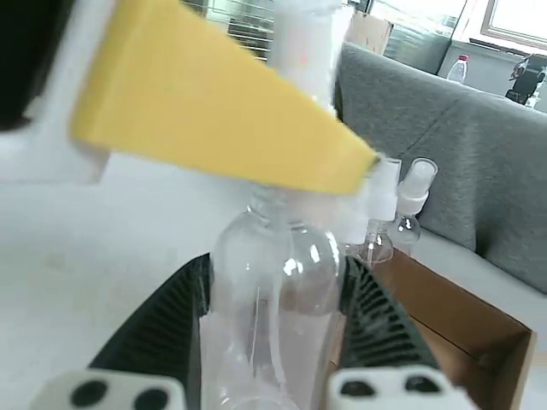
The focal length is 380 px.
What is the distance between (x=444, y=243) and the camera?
0.480 m

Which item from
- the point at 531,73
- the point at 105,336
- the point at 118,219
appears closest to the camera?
the point at 105,336

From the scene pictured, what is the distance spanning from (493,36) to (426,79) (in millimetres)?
1824

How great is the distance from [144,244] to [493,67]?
204.9cm

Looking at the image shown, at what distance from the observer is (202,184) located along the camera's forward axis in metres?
0.464

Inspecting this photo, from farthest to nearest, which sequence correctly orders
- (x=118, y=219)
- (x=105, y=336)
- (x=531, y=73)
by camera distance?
(x=531, y=73) > (x=118, y=219) > (x=105, y=336)

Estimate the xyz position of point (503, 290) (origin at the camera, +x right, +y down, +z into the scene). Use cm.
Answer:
(24.4, 9.3, 42.3)

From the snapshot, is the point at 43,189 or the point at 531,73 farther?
the point at 531,73

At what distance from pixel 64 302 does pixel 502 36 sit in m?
2.163

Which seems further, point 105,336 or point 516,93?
point 516,93

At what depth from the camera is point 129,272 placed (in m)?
0.308

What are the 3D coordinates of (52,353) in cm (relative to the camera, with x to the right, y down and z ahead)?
(-13.8, 9.0, 23.4)

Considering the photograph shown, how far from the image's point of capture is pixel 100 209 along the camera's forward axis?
1.209 ft

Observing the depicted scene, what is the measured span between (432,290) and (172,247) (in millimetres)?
228

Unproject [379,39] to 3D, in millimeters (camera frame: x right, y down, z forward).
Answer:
(280, -471, 1099)

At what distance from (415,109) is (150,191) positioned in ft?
0.987

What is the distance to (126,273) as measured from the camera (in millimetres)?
306

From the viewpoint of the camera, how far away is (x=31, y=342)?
9.30 inches

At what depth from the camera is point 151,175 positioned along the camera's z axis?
1.474 ft

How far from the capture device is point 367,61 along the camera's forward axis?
0.435m

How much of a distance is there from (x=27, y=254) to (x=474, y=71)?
2.128 m

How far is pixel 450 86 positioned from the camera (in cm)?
38.3
